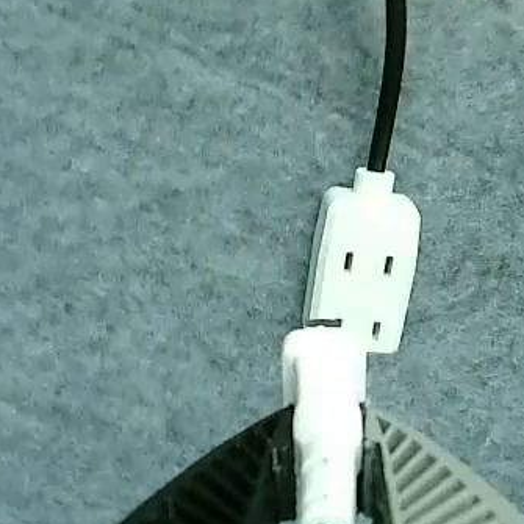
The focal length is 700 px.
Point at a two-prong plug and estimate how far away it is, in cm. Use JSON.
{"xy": [324, 443], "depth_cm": 11.7}
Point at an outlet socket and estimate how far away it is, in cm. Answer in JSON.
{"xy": [363, 266], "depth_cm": 20.7}
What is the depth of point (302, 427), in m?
0.12
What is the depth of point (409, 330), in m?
0.24
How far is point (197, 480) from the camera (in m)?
0.11
